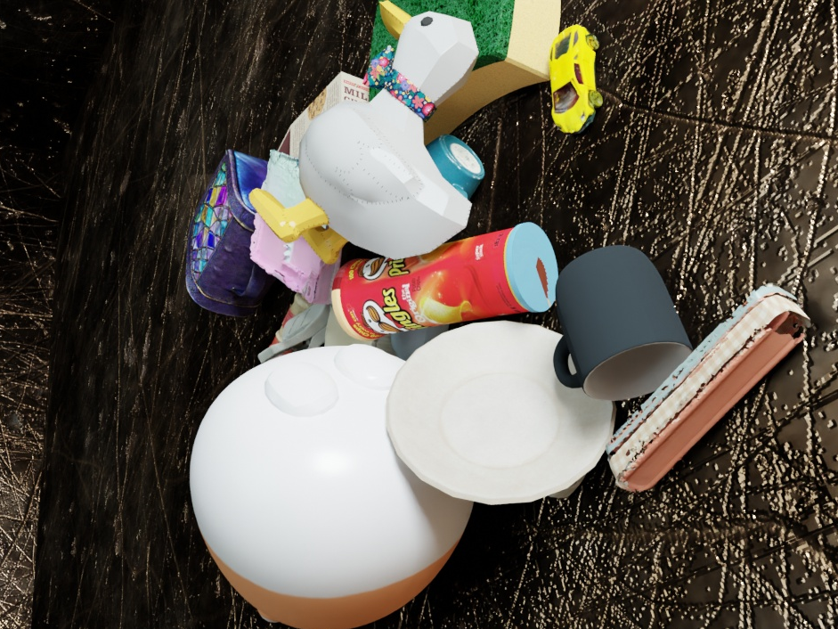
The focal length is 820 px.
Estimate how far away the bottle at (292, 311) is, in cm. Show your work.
Edge pixels: (297, 294), (269, 349)
True span ≈ 8.9 cm
Apparent span = sqrt((297 - 269)^2 + (349 - 294)^2) = 62 px
Depth = focal length * true span / apparent span = 820 * 8.9 / 62 = 117.7 cm
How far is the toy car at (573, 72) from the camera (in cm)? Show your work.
Edge pixels: (571, 25), (578, 133)
True span ≈ 10.1 cm
Apparent span = sqrt((578 - 571)^2 + (133 - 25)^2) = 108 px
Depth = focal length * true span / apparent span = 820 * 10.1 / 108 = 76.7 cm
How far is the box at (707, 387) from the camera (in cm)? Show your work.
Edge pixels: (613, 475), (794, 296)
True span ≈ 18.1 cm
Apparent span = sqrt((794 - 613)^2 + (475 - 296)^2) = 255 px
Depth = focal length * true span / apparent span = 820 * 18.1 / 255 = 58.2 cm
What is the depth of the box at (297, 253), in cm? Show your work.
Edge pixels: (270, 152), (330, 301)
True span ≈ 20.5 cm
Apparent span = sqrt((330 - 270)^2 + (301 - 152)^2) = 161 px
Depth = focal length * true span / apparent span = 820 * 20.5 / 161 = 104.4 cm
